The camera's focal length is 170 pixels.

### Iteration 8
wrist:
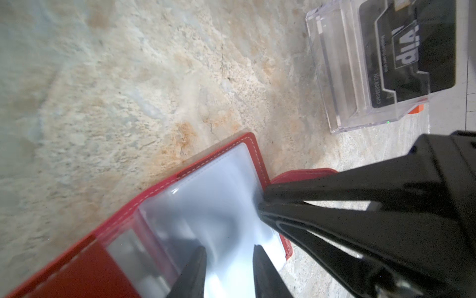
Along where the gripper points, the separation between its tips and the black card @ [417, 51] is 9 centimetres.

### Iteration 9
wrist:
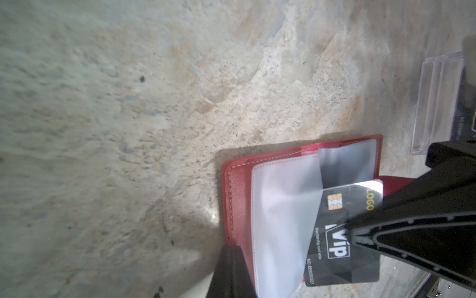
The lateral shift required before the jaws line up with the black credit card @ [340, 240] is 8 centimetres right.
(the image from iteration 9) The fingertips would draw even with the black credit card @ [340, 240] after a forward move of 2 centimetres.
